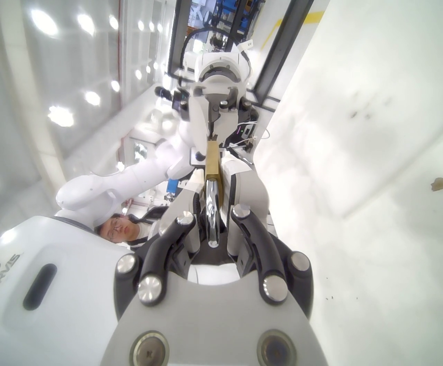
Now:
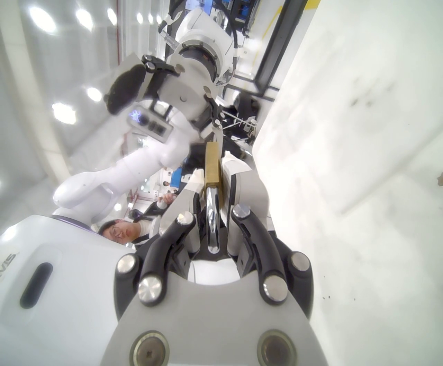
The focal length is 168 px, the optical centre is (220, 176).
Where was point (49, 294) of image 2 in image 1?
[53, 296]
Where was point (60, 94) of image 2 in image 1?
[58, 97]
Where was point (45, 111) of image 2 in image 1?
[42, 113]
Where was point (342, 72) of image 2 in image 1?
[342, 86]
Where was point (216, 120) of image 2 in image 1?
moved
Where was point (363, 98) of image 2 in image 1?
[362, 111]
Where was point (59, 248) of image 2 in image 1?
[63, 250]
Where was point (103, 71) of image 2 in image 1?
[103, 76]
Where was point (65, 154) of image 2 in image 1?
[60, 157]
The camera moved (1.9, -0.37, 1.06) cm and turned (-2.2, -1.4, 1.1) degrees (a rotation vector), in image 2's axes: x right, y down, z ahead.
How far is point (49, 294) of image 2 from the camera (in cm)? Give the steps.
In image 1: (53, 296)
Lens distortion: too large to triangulate
Depth by eye ≈ 23.1 cm
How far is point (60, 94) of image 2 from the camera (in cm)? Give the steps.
In image 1: (58, 97)
Lens distortion: too large to triangulate
Depth by eye ≈ 330.8 cm
